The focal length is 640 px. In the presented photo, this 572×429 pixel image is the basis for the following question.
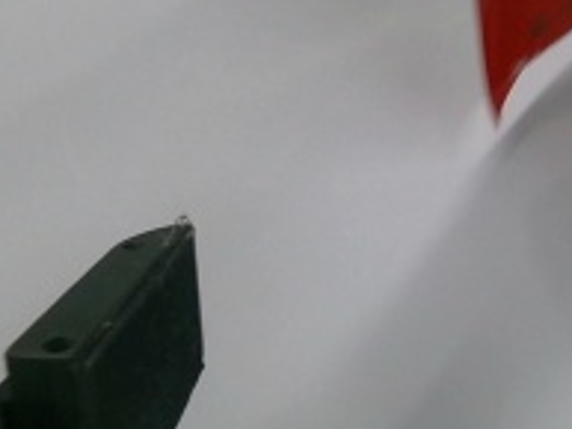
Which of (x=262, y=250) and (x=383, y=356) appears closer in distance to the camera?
(x=383, y=356)

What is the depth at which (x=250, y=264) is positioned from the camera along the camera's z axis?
0.702ft

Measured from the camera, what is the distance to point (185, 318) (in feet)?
0.313

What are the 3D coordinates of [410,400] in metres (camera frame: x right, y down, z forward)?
(0.035, 0.053, 0.177)

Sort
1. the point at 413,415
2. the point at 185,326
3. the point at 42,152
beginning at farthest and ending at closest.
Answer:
the point at 42,152 > the point at 413,415 > the point at 185,326

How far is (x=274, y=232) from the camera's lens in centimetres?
22.1

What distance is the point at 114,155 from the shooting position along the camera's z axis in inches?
10.04

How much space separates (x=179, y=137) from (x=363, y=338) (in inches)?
4.45

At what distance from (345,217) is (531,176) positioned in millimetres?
68

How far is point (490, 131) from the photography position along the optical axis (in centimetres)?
23.5

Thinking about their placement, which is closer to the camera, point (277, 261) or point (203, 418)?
point (203, 418)

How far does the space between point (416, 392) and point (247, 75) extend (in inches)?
6.06

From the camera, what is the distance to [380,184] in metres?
0.227

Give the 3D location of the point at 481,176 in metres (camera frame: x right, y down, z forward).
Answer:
(0.070, -0.014, 0.223)

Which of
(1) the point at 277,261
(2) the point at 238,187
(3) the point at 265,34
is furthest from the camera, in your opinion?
(3) the point at 265,34

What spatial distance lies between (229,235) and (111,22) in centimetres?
14.4

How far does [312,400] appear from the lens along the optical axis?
0.597 feet

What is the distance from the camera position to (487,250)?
20.4 cm

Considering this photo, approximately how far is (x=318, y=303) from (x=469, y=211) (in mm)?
61

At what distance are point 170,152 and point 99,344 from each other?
18.5 centimetres

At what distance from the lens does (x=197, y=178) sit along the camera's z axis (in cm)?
24.1

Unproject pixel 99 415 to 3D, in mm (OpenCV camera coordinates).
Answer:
(-20, 21, 70)

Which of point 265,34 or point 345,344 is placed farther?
point 265,34
